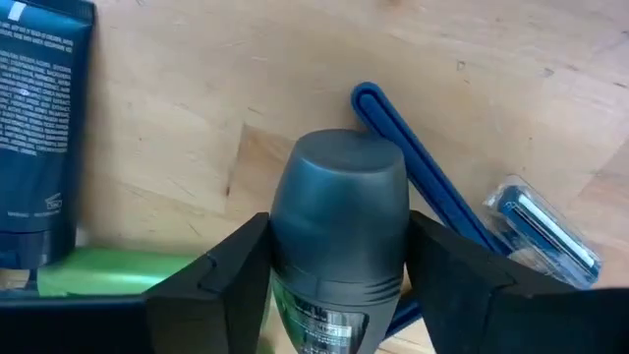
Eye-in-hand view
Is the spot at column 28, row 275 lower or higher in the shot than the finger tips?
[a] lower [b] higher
[a] lower
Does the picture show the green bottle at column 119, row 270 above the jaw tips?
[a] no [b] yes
[a] no
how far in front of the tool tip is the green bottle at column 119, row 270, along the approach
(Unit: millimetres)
15 millimetres.
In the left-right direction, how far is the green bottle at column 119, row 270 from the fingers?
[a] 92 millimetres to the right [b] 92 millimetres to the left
[b] 92 millimetres to the left
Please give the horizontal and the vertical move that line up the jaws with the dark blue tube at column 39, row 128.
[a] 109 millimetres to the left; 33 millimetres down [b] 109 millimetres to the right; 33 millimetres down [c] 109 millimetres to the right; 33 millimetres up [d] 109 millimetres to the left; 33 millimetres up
[d] 109 millimetres to the left; 33 millimetres up
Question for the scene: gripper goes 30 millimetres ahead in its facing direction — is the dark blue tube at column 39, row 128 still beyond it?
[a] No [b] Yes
[a] No
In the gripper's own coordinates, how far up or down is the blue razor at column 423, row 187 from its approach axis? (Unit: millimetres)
14 millimetres up.
